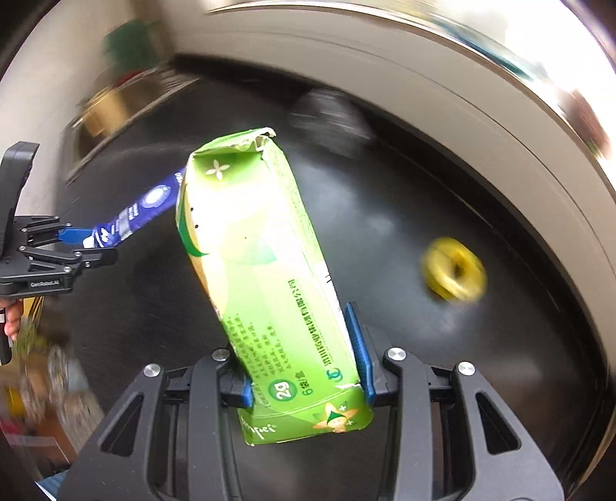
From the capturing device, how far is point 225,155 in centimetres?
7.3

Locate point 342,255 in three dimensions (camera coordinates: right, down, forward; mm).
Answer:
(36, 0, 247)

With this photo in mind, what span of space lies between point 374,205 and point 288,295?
0.754ft

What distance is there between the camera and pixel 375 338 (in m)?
0.088

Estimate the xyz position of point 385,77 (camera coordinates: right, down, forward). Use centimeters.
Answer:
(11.0, -25.3, 25.4)

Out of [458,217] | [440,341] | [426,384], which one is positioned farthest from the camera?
[458,217]

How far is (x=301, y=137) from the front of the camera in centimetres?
33.2

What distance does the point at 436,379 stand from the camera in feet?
0.223

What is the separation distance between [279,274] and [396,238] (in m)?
0.212

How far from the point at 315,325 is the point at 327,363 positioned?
0.56 inches

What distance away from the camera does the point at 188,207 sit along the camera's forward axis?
71 millimetres

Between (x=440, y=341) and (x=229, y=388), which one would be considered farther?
(x=440, y=341)

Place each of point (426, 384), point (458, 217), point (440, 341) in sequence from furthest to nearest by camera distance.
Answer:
point (458, 217)
point (440, 341)
point (426, 384)

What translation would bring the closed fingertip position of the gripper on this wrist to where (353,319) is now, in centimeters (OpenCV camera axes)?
(1.8, -0.9, -3.1)

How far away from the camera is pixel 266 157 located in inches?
2.95

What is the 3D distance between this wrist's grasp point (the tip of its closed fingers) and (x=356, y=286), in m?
0.114

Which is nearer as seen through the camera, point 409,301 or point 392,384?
point 392,384

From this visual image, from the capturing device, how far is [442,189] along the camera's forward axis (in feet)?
0.930

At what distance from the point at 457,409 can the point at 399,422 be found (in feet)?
0.081

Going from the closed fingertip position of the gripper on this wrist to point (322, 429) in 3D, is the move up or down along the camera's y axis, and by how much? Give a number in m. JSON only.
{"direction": "down", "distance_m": 0.031}

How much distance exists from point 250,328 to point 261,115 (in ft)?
1.311

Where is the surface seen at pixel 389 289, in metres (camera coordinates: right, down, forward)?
(0.082, 0.034, 0.230)

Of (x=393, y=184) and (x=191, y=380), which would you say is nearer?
(x=191, y=380)

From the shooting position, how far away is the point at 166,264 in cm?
23.9

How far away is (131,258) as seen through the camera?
0.241 metres

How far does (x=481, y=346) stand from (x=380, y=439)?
14.8 centimetres

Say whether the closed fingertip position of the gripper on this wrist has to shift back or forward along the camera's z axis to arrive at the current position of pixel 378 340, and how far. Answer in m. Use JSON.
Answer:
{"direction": "back", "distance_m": 0.041}
